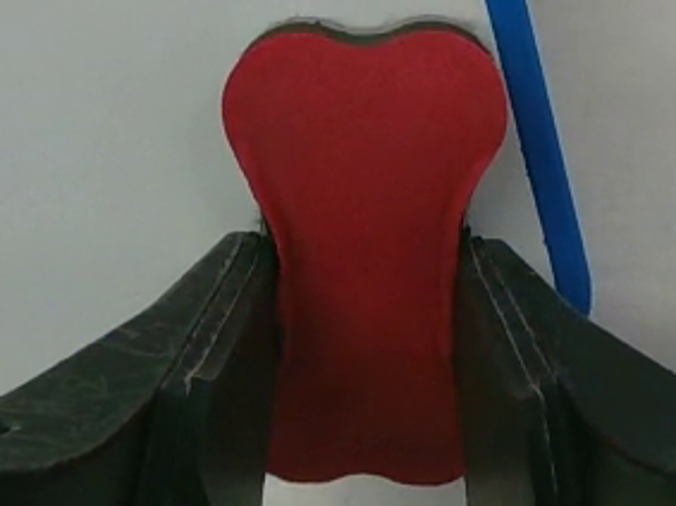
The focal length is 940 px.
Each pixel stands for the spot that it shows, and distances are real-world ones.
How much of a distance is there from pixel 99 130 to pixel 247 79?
0.038 meters

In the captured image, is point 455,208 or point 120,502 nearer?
point 120,502

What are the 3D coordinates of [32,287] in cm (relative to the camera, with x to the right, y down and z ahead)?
(-5.3, 0.6, 16.6)

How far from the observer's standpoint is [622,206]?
0.195 meters

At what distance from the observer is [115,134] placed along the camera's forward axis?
154 mm

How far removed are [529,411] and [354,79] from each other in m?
0.059

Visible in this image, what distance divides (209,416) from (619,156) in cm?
12.9

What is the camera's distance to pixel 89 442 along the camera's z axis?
0.223 feet

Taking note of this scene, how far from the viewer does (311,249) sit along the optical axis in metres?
0.131

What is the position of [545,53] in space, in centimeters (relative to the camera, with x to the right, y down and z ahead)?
(4.6, -4.4, 20.1)

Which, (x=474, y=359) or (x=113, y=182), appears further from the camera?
(x=113, y=182)

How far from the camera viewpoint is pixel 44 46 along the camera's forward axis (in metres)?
0.150

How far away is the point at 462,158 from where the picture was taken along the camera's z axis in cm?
12.9

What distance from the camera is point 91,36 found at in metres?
0.149

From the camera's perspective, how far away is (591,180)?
196 millimetres

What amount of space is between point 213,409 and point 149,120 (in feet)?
0.225

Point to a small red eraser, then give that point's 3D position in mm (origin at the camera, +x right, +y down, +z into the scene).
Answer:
(366, 156), at (4, -13, 129)
